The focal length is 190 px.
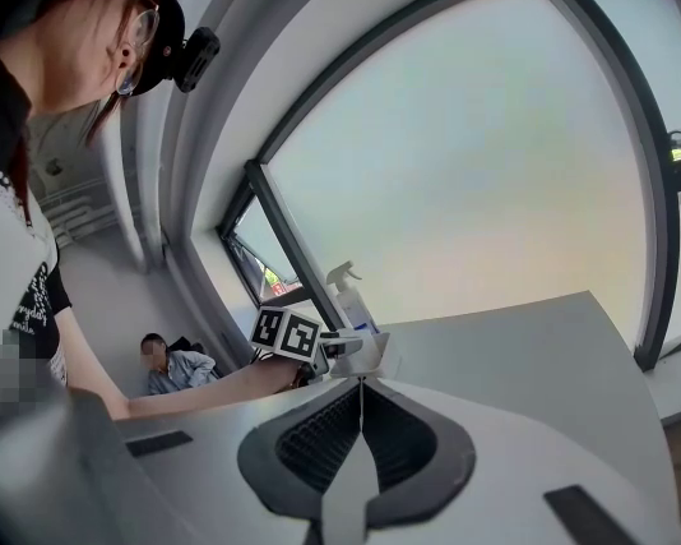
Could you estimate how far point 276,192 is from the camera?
1.125 metres

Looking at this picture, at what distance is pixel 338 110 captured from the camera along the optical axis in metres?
0.728

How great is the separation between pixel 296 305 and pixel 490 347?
136.9 centimetres

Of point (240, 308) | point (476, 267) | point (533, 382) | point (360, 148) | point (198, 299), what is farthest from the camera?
point (198, 299)

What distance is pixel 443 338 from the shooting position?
39.0 cm

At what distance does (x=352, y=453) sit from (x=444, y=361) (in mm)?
240

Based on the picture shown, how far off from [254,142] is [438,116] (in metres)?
0.875

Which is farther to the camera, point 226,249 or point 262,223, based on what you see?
point 226,249

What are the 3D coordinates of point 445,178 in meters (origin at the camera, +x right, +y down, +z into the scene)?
(0.370, -0.349, 0.604)

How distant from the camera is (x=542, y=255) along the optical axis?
474 mm

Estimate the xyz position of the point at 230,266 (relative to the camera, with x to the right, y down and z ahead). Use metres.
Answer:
(-1.018, -0.068, 1.688)

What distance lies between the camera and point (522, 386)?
0.599ft

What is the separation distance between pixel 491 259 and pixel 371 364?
0.608m

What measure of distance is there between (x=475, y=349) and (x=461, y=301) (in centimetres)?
51.1

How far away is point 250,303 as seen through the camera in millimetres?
1734

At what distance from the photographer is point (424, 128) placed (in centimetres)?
57.4

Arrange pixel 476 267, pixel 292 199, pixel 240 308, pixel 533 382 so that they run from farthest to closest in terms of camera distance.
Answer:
1. pixel 240 308
2. pixel 292 199
3. pixel 476 267
4. pixel 533 382

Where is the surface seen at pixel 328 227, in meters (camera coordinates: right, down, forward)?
(-0.067, -0.240, 1.031)

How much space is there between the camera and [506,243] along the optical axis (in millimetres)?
548

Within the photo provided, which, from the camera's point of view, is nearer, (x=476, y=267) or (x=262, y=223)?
(x=476, y=267)

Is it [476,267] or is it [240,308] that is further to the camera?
[240,308]

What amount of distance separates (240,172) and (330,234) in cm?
72.0

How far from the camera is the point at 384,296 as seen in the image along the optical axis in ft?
3.253
